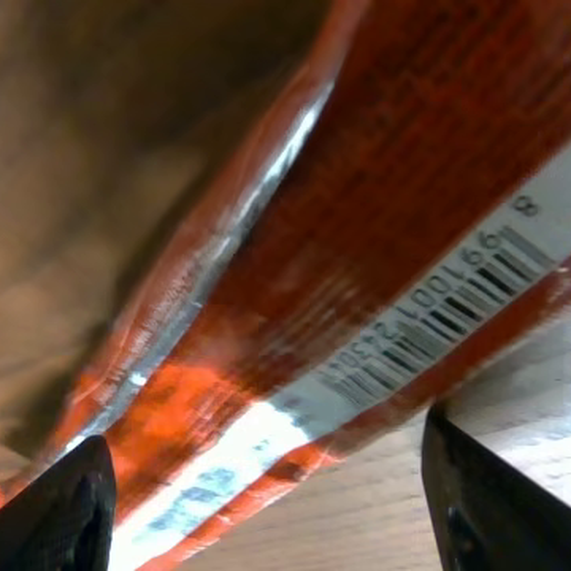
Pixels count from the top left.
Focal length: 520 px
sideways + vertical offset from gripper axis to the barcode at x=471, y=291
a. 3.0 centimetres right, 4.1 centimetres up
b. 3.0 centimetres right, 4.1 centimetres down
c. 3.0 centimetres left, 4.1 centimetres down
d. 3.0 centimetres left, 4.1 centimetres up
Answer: a
